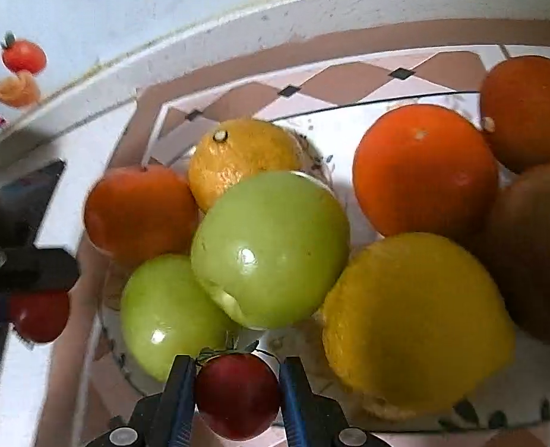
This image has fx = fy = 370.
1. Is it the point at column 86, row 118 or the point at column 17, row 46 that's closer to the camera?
point at column 17, row 46
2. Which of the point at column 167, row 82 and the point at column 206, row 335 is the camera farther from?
point at column 167, row 82
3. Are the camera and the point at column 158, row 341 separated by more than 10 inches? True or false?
False.
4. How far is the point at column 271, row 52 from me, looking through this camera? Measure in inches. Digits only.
11.5
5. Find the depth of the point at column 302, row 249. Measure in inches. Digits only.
4.7
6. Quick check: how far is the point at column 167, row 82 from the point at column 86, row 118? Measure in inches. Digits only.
4.9
